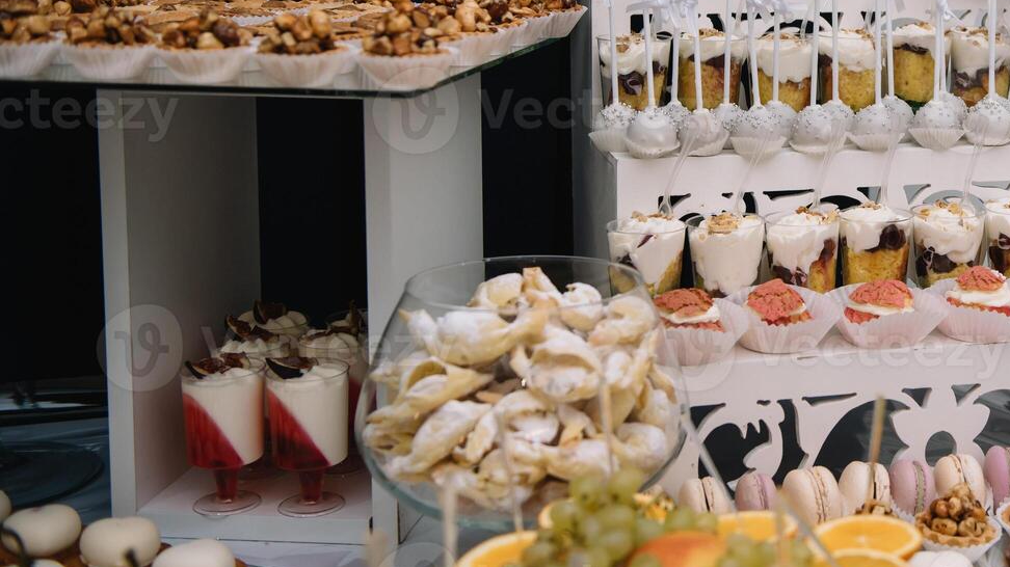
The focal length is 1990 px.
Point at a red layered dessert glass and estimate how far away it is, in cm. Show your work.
Location: (223, 426)
Endpoints: (223, 355), (224, 514)
Span in pixels = sqrt((224 - 223)**2 + (514 - 355)**2) = 159 px
Physical span ~ 11.3 cm
Depth = focal length * physical span / span in pixels = 1990 * 11.3 / 159 = 141.4 cm
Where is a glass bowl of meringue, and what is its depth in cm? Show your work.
Location: (517, 387)
Endpoints: (355, 430), (664, 348)
Span in pixels = sqrt((664 - 355)**2 + (430 - 348)**2) = 320 px
Physical span ~ 19.8 cm
Depth = focal length * physical span / span in pixels = 1990 * 19.8 / 320 = 123.1 cm
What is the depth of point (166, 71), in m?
1.287
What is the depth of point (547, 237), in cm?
192.9
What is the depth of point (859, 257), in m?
1.540
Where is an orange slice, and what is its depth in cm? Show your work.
Location: (871, 535)
Endpoints: (817, 531), (920, 540)
Span in pixels = sqrt((920 - 817)**2 + (540 - 531)**2) = 103 px
Physical span ~ 6.7 cm
Depth = focal length * physical span / span in pixels = 1990 * 6.7 / 103 = 129.4 cm
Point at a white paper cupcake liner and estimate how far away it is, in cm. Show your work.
Location: (889, 325)
Endpoints: (838, 320), (941, 320)
Span in pixels = 941 - 838 = 103 px
Physical span ~ 7.6 cm
Depth = focal length * physical span / span in pixels = 1990 * 7.6 / 103 = 146.8 cm
